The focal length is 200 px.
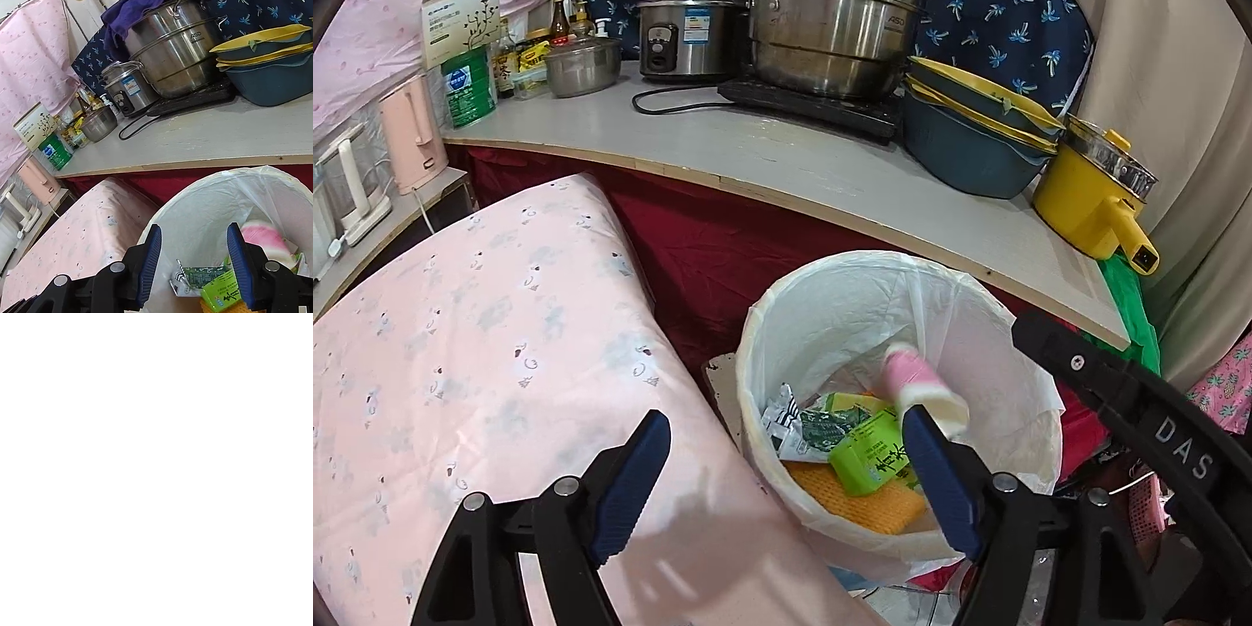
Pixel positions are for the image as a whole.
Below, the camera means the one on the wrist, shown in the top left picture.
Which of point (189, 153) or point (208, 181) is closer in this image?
point (208, 181)

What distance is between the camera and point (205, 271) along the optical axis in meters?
0.276

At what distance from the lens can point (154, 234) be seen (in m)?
0.106

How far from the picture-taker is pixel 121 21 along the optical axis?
1.280 ft

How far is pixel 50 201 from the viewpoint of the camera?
0.885 metres

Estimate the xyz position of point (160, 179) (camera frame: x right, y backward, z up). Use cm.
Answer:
(1.2, -61.6, -7.1)

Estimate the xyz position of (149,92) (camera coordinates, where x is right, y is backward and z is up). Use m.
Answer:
(-0.036, -0.765, 0.257)

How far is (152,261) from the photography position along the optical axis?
9.1cm

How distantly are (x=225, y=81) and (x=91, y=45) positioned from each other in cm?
93.1

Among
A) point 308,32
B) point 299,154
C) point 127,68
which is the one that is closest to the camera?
point 299,154

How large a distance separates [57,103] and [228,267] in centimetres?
133.2

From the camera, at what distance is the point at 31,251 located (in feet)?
1.722

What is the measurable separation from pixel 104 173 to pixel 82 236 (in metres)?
0.203

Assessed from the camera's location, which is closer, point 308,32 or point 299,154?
point 299,154

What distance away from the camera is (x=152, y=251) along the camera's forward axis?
96 mm

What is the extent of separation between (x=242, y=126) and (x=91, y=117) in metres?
0.720

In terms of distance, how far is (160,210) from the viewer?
0.289m

